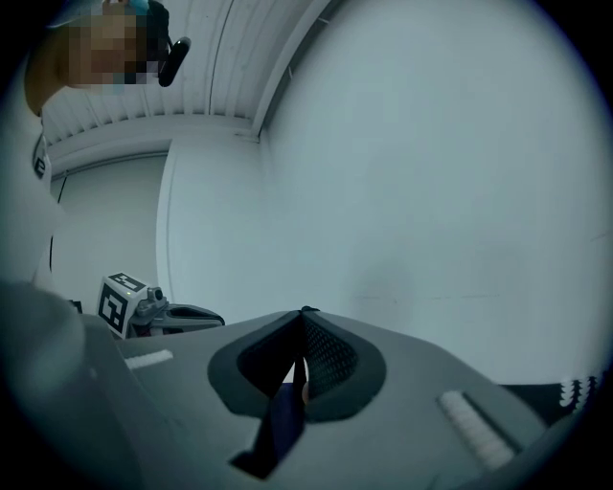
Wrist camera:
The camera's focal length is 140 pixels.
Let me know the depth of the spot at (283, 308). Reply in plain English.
Roughly 130.0 cm from the viewpoint.

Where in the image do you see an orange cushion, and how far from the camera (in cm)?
I don't see any orange cushion in this image.

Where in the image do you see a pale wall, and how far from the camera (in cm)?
(432, 190), 36.7 cm

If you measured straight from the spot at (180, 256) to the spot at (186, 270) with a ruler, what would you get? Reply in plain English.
13.3 cm or so.

